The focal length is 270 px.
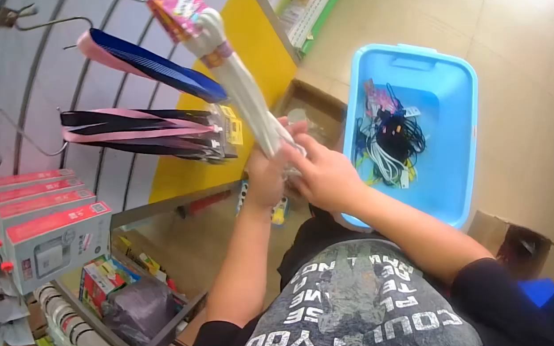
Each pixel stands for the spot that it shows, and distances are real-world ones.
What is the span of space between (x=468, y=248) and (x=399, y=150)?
563 millimetres

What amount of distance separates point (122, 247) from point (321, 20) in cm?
207.3

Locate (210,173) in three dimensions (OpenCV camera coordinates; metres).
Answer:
(-0.228, 0.000, 0.906)

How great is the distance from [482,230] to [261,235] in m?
1.17

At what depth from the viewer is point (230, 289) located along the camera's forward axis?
0.41 metres

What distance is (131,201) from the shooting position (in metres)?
0.62

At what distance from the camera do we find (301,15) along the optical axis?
1.19 metres

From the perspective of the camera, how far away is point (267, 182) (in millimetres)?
389

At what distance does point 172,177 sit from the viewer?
0.81m

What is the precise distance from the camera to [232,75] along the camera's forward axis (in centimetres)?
29.9

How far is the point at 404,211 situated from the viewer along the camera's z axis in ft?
1.19

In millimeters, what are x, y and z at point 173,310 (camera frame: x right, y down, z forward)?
(-695, 836, 1467)

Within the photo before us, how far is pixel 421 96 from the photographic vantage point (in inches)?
32.02

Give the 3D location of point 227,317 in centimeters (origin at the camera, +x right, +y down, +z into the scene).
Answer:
(-8.9, 22.7, 38.8)

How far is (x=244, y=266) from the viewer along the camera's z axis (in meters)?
0.41
